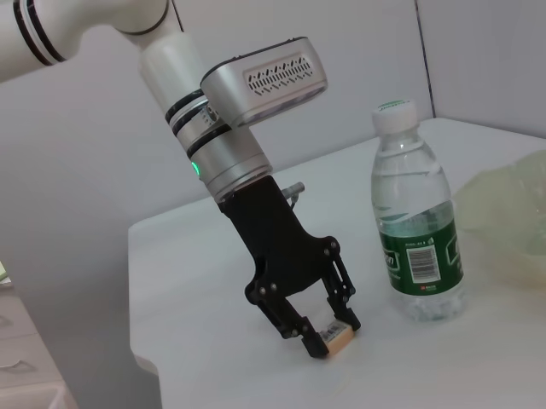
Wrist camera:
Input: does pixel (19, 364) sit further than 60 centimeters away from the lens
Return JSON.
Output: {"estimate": true}
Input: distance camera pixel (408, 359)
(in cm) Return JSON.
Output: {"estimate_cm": 39.3}
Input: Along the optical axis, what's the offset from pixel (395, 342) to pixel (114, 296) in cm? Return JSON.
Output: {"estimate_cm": 50.0}
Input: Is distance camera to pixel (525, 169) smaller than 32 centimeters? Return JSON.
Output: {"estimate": false}
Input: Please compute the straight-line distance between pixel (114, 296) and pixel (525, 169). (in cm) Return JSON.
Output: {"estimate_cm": 68.9}
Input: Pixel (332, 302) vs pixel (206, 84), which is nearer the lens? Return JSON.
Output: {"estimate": "pixel (206, 84)"}
